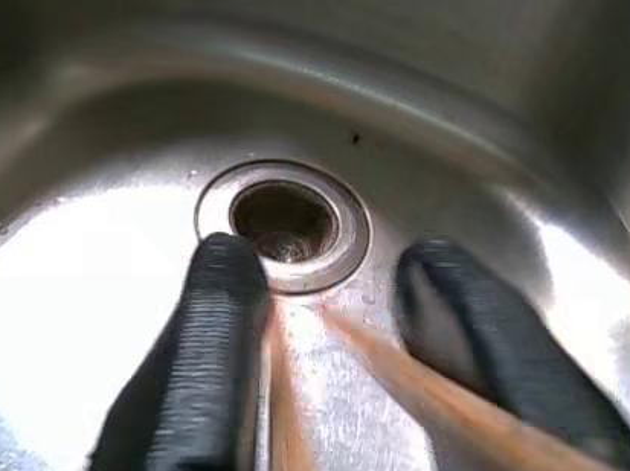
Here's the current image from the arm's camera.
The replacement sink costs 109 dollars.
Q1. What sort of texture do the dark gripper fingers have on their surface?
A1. Fine ridges across them

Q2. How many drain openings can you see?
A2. There is one drain opening.

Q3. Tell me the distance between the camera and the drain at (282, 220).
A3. ~37.1 centimeters

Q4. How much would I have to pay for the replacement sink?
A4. The replacement sink costs 109 dollars.

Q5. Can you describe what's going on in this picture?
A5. A gripper with two dark fingers is reaching down into a shiny metal sink, close to a round drain. Two thin, tan, stick-like pieces extend between the fingers toward the drain. Bright light reflects off the metal on both sides.

